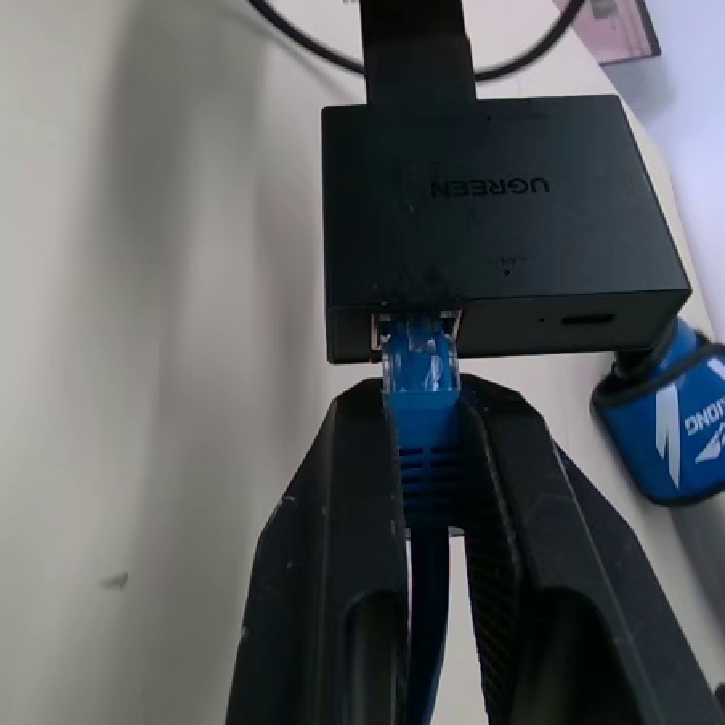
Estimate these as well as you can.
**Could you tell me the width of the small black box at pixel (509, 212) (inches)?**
Around 2.3 in across.

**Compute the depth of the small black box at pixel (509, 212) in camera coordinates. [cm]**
Looks like 10.6 cm.

